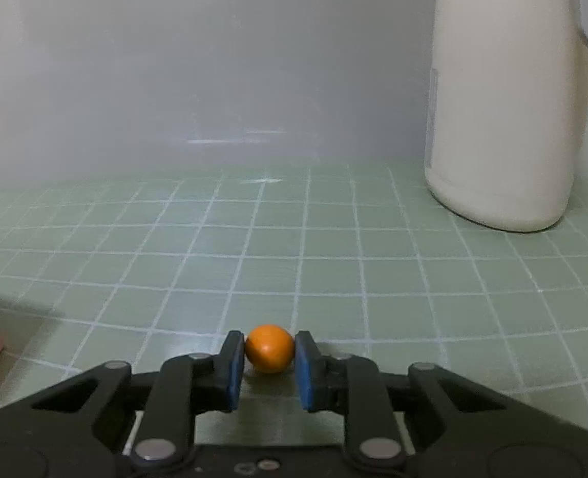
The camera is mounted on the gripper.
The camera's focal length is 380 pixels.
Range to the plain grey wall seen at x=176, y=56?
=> about 33.1 cm
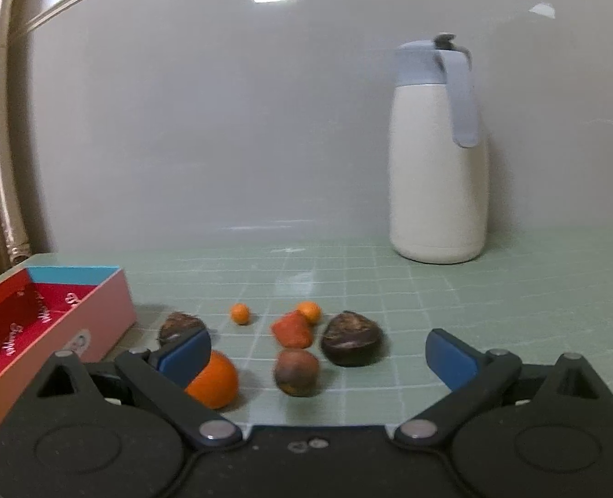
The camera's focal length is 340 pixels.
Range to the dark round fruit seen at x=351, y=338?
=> about 22.7 cm
